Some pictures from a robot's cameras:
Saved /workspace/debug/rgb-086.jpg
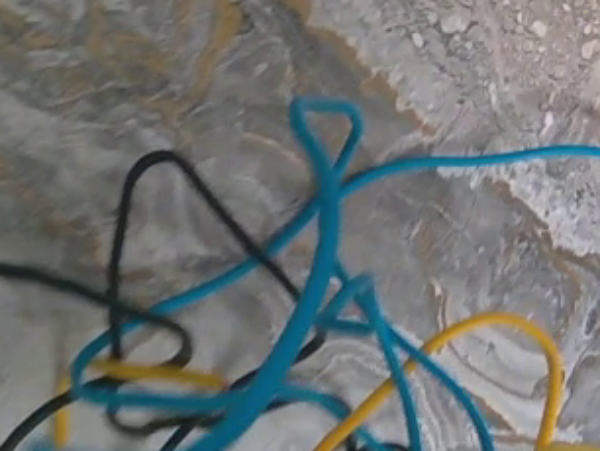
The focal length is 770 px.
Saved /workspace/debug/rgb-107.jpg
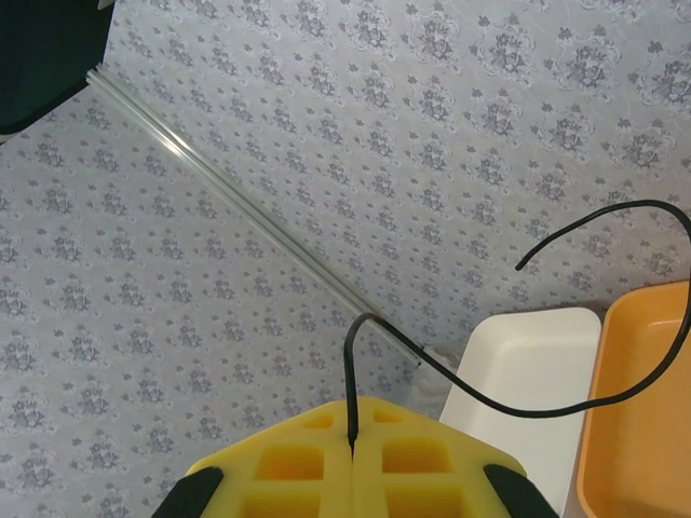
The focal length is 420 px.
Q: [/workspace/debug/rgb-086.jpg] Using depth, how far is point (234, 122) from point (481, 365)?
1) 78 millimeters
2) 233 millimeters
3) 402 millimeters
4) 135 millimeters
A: 1
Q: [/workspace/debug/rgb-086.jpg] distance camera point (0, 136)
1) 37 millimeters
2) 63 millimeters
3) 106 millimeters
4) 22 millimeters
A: 3
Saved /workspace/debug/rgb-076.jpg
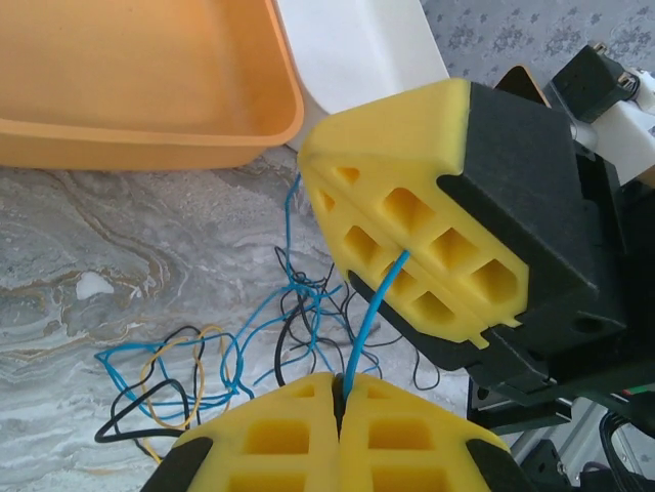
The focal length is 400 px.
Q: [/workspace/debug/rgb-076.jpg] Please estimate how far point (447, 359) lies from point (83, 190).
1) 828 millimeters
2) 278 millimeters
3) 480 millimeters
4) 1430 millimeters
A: 2
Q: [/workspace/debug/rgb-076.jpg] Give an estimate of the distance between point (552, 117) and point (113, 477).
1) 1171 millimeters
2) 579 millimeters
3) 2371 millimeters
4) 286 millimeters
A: 4
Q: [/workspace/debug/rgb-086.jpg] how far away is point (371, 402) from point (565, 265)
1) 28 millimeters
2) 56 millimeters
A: 2
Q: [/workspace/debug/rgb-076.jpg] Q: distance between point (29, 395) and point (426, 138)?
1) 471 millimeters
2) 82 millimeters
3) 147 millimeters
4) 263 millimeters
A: 4
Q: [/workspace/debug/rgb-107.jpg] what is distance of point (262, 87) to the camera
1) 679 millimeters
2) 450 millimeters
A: 1
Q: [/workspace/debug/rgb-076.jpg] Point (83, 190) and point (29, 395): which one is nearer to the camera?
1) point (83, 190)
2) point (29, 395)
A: 2
